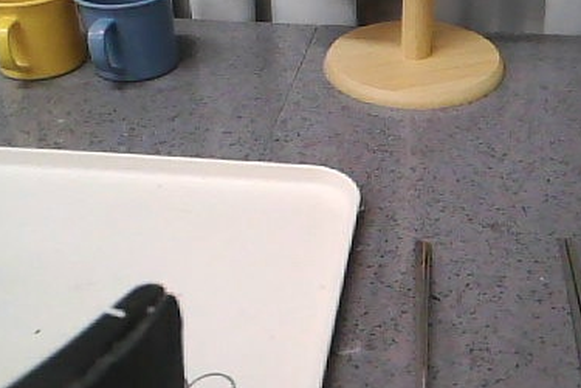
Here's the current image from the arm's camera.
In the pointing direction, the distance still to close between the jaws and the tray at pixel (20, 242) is 280 millimetres.
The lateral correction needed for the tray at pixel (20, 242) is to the left.
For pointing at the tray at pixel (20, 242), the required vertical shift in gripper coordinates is down.
